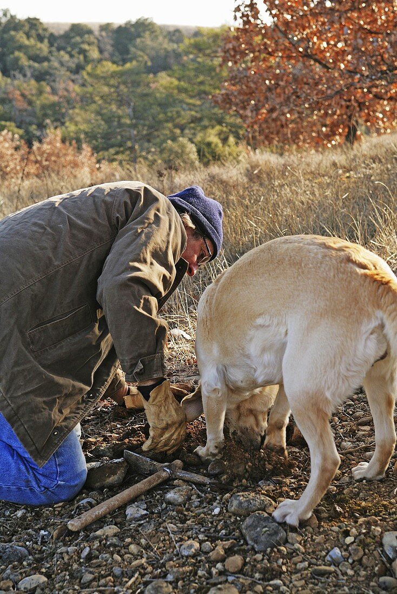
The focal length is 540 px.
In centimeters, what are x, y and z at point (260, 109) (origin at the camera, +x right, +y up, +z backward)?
(115, 348, -994)

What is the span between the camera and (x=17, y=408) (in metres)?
2.55

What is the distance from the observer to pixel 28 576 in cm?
215

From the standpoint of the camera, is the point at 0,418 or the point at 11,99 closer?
the point at 0,418

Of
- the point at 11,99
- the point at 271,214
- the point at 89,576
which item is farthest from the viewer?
the point at 11,99

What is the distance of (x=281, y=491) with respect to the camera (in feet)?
8.38

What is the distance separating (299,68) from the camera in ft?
31.1

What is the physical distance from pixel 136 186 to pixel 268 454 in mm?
1561

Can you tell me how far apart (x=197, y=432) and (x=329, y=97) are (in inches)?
299

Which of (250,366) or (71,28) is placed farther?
(71,28)

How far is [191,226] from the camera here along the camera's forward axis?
123 inches

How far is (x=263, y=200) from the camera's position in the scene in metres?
6.80

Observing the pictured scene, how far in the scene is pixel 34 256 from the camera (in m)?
2.59

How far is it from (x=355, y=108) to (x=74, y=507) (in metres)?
9.19

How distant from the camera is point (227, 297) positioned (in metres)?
2.66

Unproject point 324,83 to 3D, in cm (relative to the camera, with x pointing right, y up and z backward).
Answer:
(217, 370, -925)

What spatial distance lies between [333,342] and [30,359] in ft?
4.66

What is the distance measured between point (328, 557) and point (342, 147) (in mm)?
10296

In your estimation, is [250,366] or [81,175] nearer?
[250,366]

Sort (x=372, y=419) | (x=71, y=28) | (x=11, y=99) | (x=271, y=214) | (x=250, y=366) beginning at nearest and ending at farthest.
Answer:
1. (x=250, y=366)
2. (x=372, y=419)
3. (x=271, y=214)
4. (x=11, y=99)
5. (x=71, y=28)

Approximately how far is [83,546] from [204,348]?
1.09m

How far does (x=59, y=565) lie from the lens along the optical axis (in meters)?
2.20

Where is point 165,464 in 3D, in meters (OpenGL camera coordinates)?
(-0.17, -0.89, -2.84)
